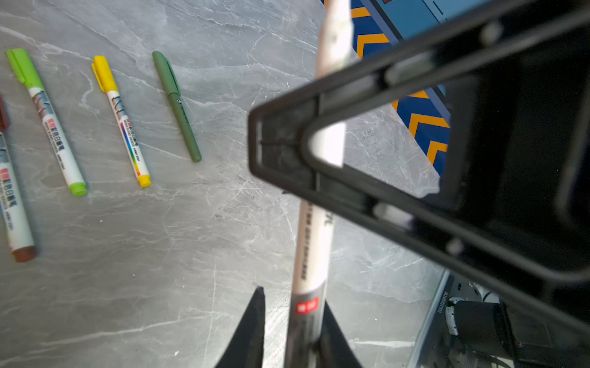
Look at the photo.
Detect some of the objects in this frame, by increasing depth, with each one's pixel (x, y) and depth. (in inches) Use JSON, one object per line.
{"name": "yellow marker", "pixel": [103, 74], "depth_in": 8.3}
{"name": "dark green pen", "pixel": [163, 68], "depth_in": 9.7}

